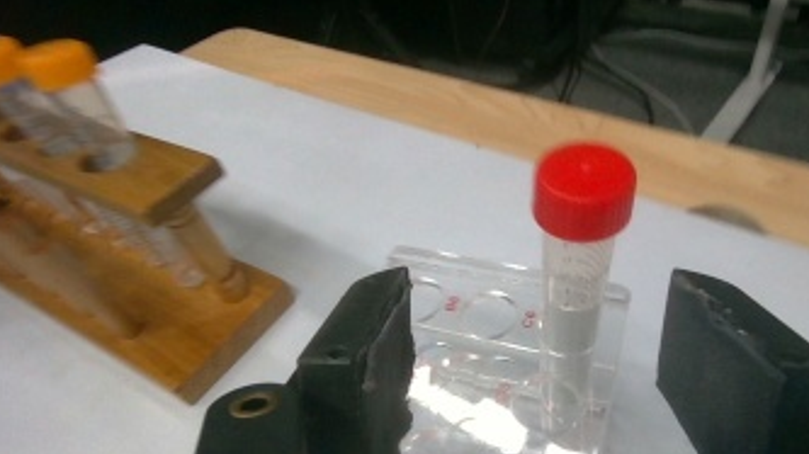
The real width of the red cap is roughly 2.0 cm.
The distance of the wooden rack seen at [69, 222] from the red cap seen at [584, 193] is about 33.0 cm.
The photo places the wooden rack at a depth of 30.4 cm.
